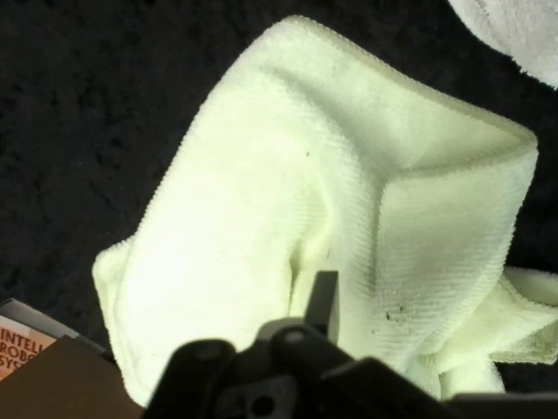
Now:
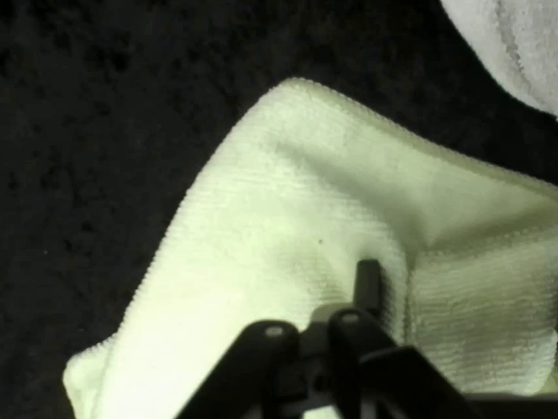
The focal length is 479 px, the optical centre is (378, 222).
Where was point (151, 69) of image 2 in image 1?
[175, 4]
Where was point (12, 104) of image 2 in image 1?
[56, 30]
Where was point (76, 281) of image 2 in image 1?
[105, 190]
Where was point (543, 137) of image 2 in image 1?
[504, 77]
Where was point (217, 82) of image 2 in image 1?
[231, 18]
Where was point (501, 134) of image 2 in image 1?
[470, 74]
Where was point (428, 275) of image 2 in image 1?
[397, 187]
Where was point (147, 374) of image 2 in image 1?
[163, 263]
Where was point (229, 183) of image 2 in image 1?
[236, 103]
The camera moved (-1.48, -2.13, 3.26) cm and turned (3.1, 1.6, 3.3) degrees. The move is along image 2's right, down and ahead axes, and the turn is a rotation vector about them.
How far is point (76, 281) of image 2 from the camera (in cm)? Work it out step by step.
Match in image 1: (105, 190)
Lens distortion: small
Without the rotation = (105, 190) rotated by (-3.1, -1.6, -3.3) degrees = (87, 232)
Shift in y = 232 - 281 = -49 px
Pixels from centre = 232 - 222 = 10 px
Depth = (focal length · move down - pixels from centre · move ahead) / shift = (479 · (-2.13) - 10 · 3.26) / (-49) = (-1020.27 - 32.6) / (-49) = -1052.87 / (-49) = 21.5 cm
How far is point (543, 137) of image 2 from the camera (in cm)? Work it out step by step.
Match in image 1: (504, 77)
Lens distortion: small
Without the rotation = (504, 77) rotated by (-3.1, -1.6, -3.3) degrees = (480, 99)
Shift in x = 480 - 543 = -63 px
Pixels from centre = 480 - 378 = 102 px
Depth = (focal length · move right - pixels from centre · move ahead) / shift = (479 · (-1.48) - 102 · 3.26) / (-63) = (-708.92 - 332.52) / (-63) = -1041.44 / (-63) = 16.5 cm
